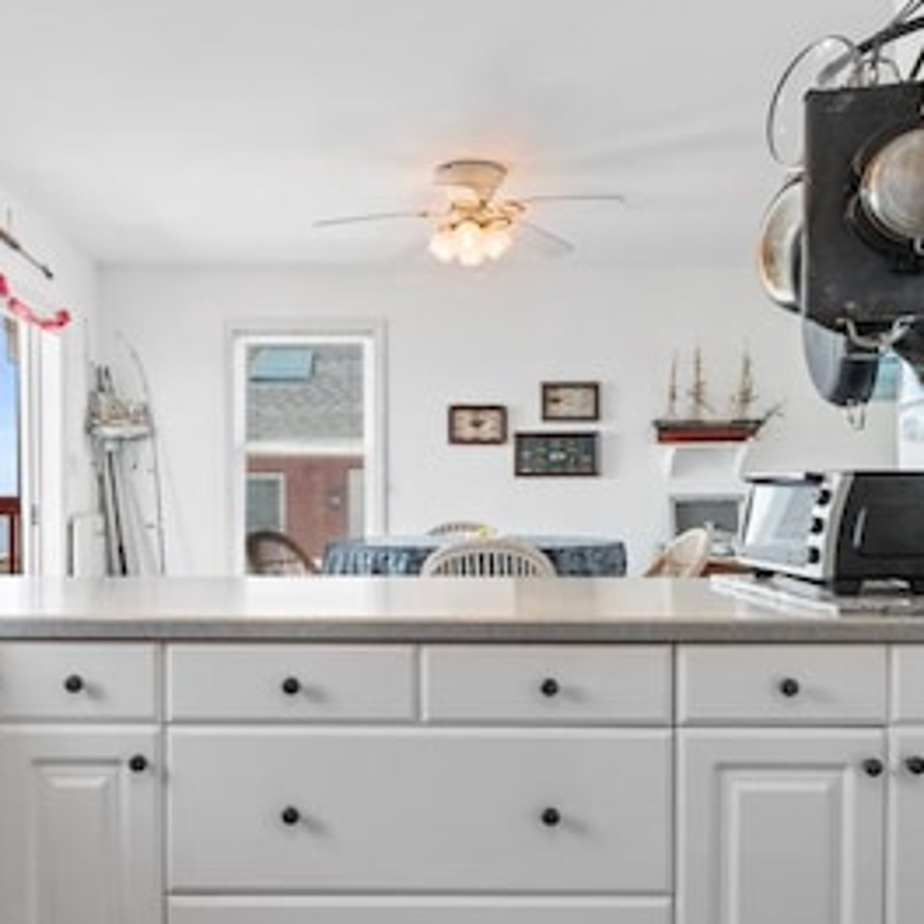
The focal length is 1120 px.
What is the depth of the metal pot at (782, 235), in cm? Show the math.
Edge pixels: (793, 176), (788, 310)
Real size ≈ 29.0 cm
Size in pixels = √((793 − 788)² + (310 − 176)²) = 134 px
Depth = focal length × real size / size in pixels = 1120 × 29.0 / 134 = 242.4 cm
